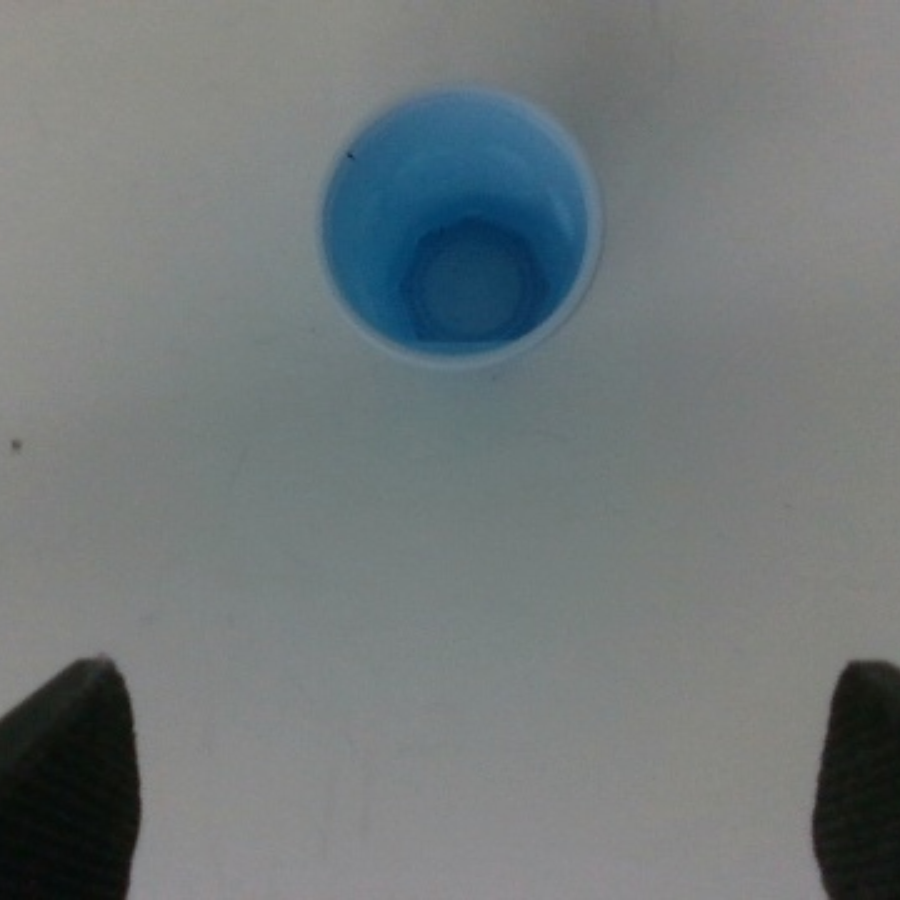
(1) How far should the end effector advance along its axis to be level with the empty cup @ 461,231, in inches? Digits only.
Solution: 9.8
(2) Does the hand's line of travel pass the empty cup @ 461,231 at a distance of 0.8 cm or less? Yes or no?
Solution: no
